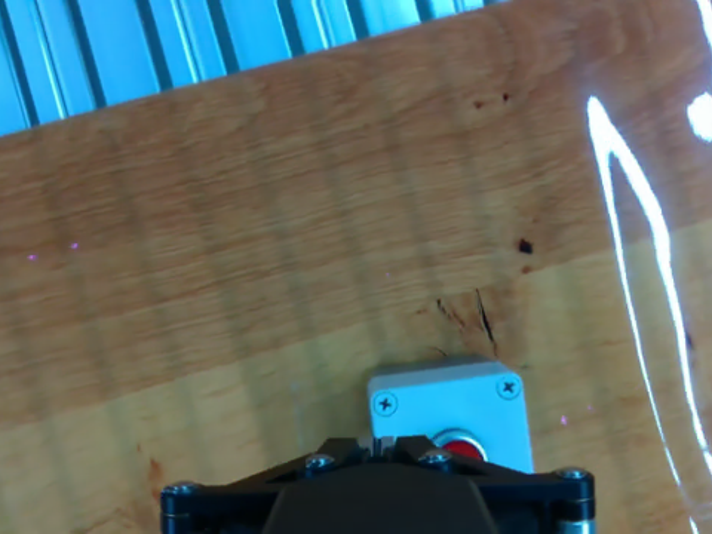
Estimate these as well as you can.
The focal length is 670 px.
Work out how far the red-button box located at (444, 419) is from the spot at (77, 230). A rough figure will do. around 0.24 m
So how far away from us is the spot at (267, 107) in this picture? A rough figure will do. around 0.40 m
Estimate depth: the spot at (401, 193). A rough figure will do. around 0.40 m
